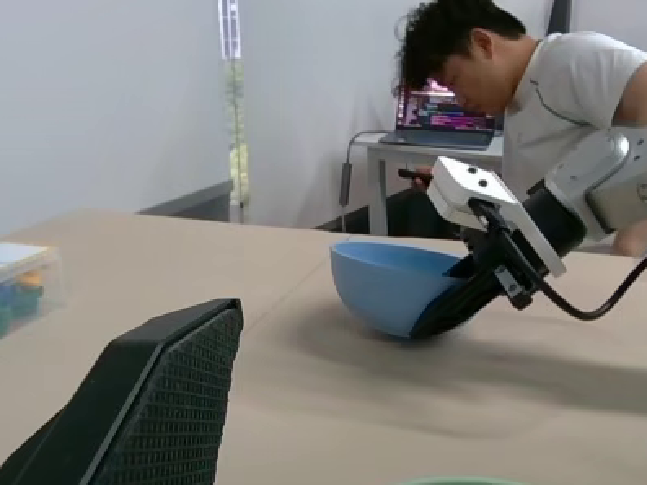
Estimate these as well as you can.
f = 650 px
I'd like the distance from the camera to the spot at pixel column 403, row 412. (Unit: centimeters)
39.8 centimeters
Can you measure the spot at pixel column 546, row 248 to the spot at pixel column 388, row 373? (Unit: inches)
5.5 inches
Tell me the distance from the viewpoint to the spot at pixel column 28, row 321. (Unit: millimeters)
571 millimeters
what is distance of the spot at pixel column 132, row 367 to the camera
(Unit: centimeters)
7.5 centimeters
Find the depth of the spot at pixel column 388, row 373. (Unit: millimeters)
446 millimeters
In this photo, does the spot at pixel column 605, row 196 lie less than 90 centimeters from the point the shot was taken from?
yes
